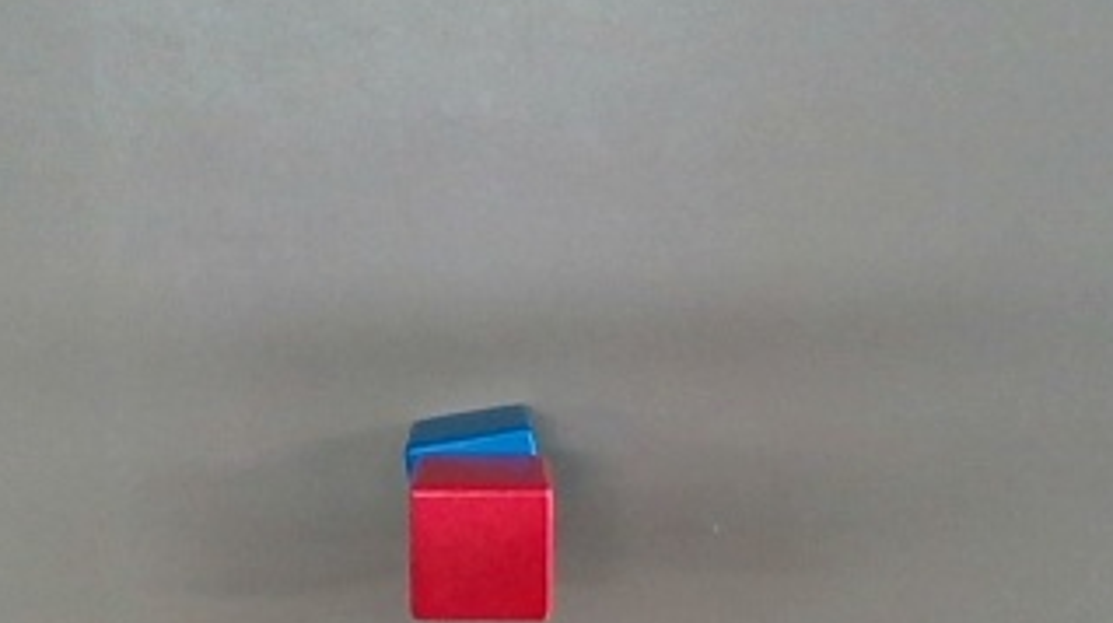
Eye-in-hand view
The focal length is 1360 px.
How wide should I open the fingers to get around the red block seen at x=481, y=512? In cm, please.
4.9 cm
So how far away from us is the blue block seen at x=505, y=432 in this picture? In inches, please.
20.5 in
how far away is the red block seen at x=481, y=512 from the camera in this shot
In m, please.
0.465 m
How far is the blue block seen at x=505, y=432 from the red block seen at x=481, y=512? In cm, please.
6.1 cm
